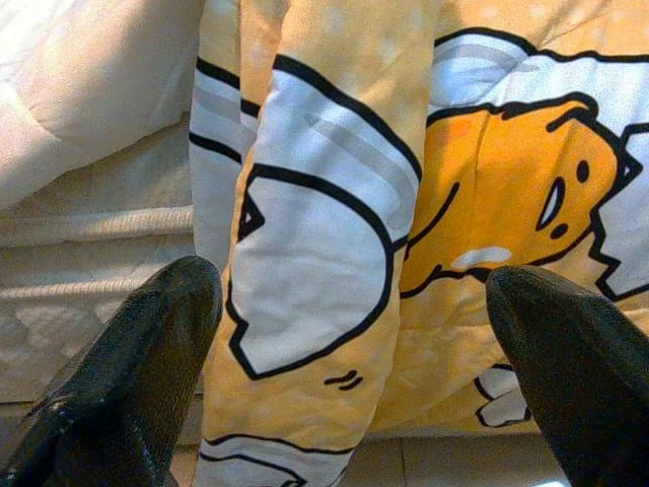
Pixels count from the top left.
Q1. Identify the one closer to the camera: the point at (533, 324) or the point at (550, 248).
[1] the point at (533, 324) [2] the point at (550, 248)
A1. [1]

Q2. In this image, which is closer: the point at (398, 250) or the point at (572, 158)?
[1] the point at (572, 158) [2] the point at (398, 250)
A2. [2]

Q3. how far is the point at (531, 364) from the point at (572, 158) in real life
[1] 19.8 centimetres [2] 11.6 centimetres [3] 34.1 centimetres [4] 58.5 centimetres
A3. [1]

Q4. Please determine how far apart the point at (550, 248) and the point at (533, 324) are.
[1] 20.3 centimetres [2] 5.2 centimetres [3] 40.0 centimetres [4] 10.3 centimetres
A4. [1]

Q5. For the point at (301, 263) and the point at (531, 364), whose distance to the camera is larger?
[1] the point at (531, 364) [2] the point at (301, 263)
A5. [2]

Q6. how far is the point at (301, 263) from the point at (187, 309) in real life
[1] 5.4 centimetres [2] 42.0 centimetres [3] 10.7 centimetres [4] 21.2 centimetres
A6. [3]

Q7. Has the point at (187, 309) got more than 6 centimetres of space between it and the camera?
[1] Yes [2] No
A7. [1]

